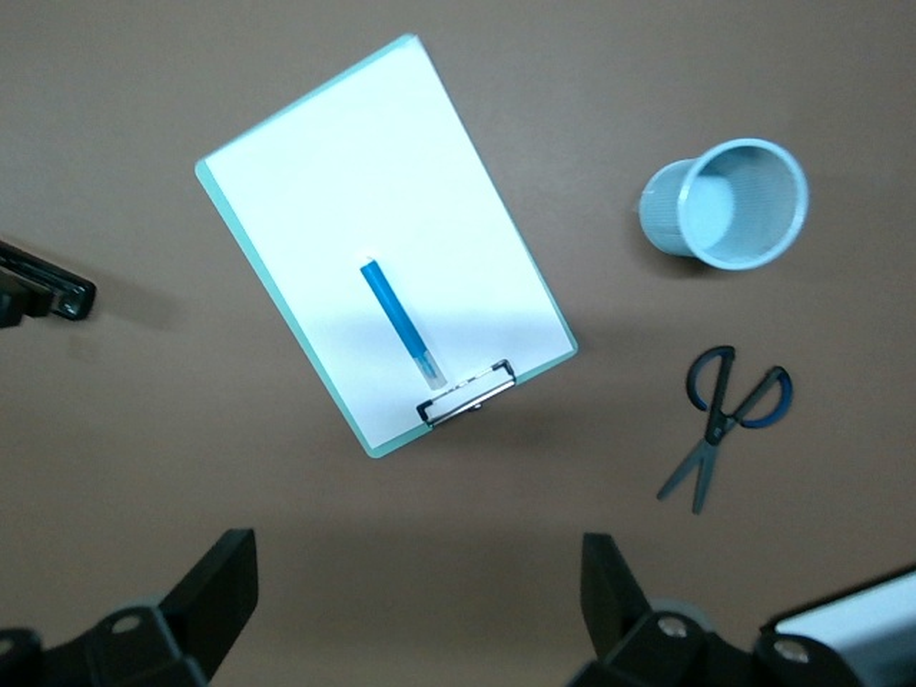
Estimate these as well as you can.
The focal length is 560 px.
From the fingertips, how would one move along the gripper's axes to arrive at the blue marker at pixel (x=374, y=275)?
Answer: left 6.2 cm, up 8.3 cm, forward 33.1 cm
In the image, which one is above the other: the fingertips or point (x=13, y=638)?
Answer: the fingertips
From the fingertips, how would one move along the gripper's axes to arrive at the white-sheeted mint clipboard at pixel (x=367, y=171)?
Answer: left 6.7 cm, up 17.3 cm, forward 33.6 cm
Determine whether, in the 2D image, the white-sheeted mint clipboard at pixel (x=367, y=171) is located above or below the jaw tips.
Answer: above
